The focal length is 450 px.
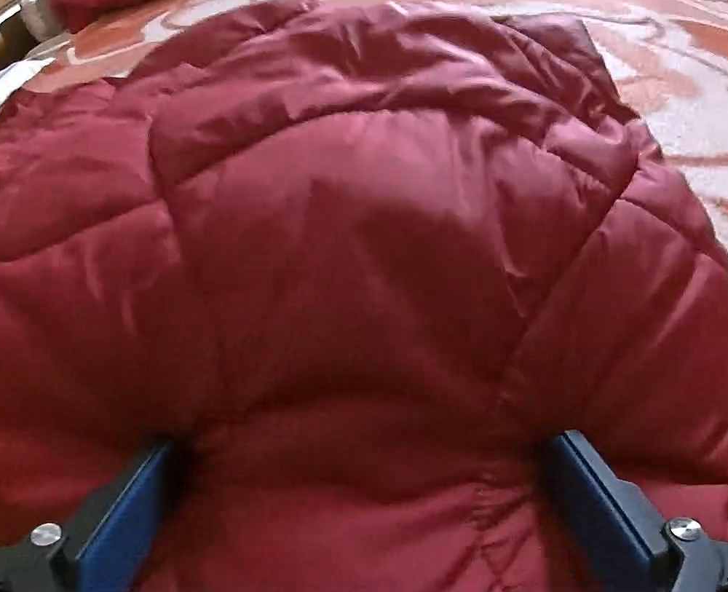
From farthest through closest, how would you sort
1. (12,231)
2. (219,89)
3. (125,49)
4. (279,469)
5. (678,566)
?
(125,49) → (219,89) → (12,231) → (279,469) → (678,566)

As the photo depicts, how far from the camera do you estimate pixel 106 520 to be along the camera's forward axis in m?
0.069

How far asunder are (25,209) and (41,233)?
2.5 centimetres

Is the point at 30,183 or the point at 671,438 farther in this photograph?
the point at 30,183

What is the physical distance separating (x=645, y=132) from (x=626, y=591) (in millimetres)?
175

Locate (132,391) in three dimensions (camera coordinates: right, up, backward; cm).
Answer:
(-5.9, -2.4, -10.2)

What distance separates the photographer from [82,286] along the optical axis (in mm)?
103

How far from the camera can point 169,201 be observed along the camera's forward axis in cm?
11.7

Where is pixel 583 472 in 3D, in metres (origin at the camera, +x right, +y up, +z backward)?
(0.050, -0.039, -0.087)

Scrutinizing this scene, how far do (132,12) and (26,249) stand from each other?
1100mm

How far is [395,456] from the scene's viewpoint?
98mm

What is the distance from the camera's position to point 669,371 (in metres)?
0.105

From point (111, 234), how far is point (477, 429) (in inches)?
4.36

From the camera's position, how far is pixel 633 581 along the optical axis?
5.9 cm

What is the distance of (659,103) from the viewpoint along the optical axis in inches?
11.47

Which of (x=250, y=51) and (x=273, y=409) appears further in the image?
(x=250, y=51)

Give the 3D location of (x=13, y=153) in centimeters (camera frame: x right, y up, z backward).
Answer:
(-19.8, 8.3, -18.8)

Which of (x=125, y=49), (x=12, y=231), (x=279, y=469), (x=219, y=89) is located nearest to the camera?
(x=279, y=469)

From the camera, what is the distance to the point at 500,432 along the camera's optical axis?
104 millimetres

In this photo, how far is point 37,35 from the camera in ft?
3.023

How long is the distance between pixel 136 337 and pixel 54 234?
5.1 centimetres

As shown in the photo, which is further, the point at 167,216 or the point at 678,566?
the point at 167,216

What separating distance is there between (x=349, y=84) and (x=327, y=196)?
0.059 metres
